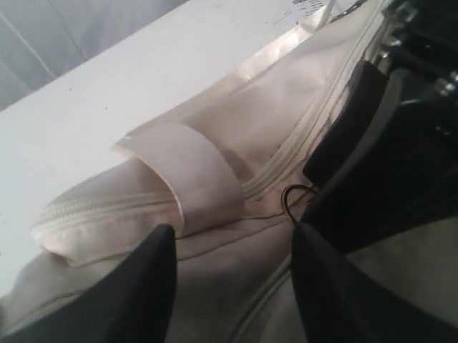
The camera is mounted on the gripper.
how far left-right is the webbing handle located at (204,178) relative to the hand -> Left by 1.2 cm.
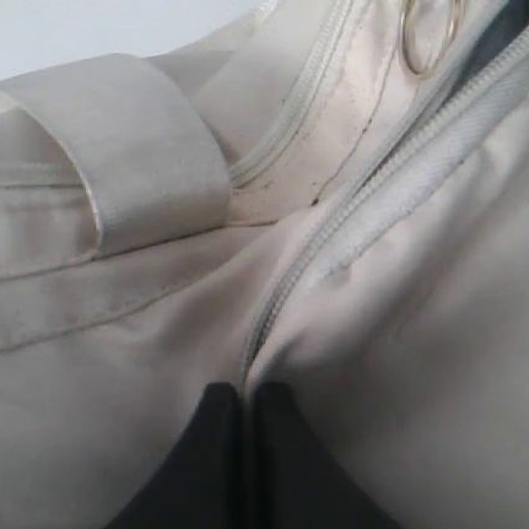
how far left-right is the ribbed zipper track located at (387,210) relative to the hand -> Right by 3.4 cm.
